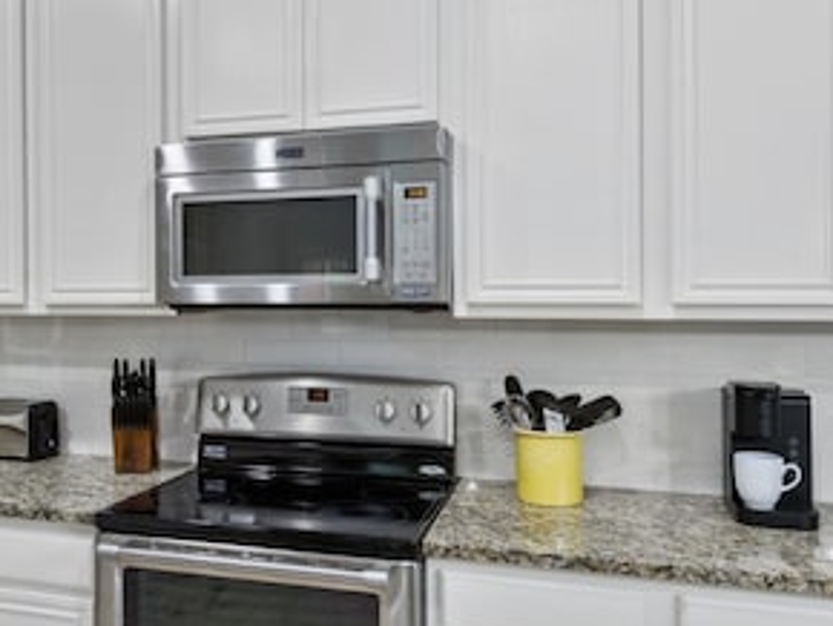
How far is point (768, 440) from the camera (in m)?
2.004
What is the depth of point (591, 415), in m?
2.193
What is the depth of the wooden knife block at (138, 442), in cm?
262.3
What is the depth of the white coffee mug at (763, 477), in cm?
198.2
